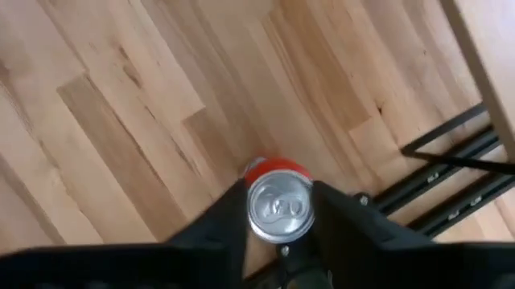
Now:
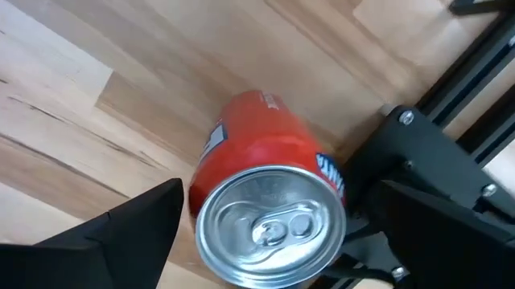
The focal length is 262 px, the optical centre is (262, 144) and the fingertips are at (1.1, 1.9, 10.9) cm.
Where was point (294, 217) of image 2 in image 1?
[294, 201]
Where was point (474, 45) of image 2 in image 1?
[411, 175]
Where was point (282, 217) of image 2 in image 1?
[288, 199]
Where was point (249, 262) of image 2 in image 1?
[265, 222]
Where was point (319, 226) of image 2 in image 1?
[304, 211]
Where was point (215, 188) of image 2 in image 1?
[262, 175]
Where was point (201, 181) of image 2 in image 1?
[251, 173]
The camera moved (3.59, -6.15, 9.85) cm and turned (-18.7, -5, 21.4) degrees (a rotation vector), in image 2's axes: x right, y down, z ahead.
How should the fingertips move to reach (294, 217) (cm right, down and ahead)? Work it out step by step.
Match in image 1: (294, 201)
Lens distortion: small
With the camera's turn undone = (294, 201) rotated by (18.7, 5, -21.4) degrees = (320, 97)
Shift in y = 97 - 217 = -120 px
Pixels from centre = 97 - 144 = -47 px
Depth = (focal length * move down - pixels from centre * move ahead) / shift = (262 * (-6.15) - (-47) * 9.85) / (-120) = (-1611.3 - (-462.95)) / (-120) = -1148.35 / (-120) = 9.6 cm
Right of the camera = (x - centre x) * depth / focal length = (294 - 262) * 9.6 / 262 = 1.2 cm
Down from the camera = (y - centre y) * depth / focal length = (217 - 144) * 9.6 / 262 = 2.7 cm
From the fingertips = (right, down, depth) - fingertips = (1.2, 2.7, 9.6) - (1.1, 1.9, 10.9) = (0.1, 0.8, -1.3) cm
Between the fingers? yes
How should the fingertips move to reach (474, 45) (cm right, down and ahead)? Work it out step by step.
Match in image 1: (411, 175)
Lens distortion: small
With the camera's turn undone = (411, 175) rotated by (18.7, 5, -21.4) degrees = (436, 21)
Shift in x = 436 - 474 = -38 px
Pixels from centre = 436 - 262 = 174 px
Depth = (focal length * move right - pixels from centre * move ahead) / shift = (262 * 3.59 - 174 * 9.85) / (-38) = (940.58 - 1713.9) / (-38) = -773.32 / (-38) = 20.4 cm
Right of the camera: about 16.8 cm
Down from the camera: about -7.9 cm
From the fingertips = (right, down, depth) - fingertips = (16.8, -7.9, 20.4) - (1.1, 1.9, 10.9) = (15.7, -9.8, 9.5) cm
Between the fingers? no
